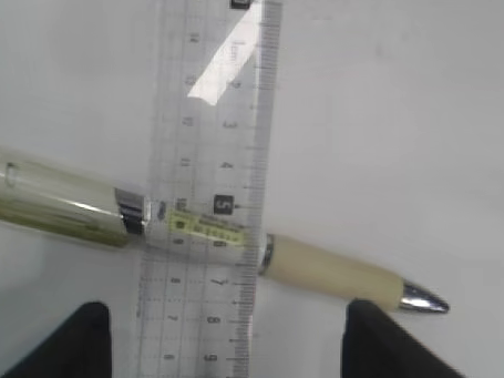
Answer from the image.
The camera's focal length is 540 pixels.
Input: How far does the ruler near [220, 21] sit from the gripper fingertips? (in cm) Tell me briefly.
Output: 7.6 cm in a straight line.
